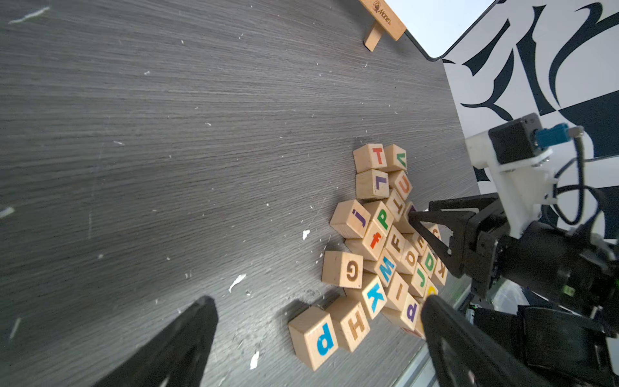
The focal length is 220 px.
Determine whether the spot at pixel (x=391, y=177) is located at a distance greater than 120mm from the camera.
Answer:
yep
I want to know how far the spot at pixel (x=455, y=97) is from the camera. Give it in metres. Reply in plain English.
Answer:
Along the camera's viewing axis, the spot at pixel (x=455, y=97) is 0.626m out.
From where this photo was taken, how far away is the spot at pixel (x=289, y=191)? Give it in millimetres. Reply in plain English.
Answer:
In this image, the depth of the spot at pixel (x=289, y=191) is roughly 225mm.
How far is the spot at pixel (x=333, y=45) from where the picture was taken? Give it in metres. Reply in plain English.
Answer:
The spot at pixel (x=333, y=45) is at a depth of 0.312m.
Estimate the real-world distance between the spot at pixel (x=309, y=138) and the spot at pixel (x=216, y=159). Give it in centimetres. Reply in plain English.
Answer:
A straight line from the spot at pixel (x=309, y=138) to the spot at pixel (x=216, y=159) would be 10.9cm long.
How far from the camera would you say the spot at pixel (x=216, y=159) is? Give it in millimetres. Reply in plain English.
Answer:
The spot at pixel (x=216, y=159) appears at a camera distance of 188mm.
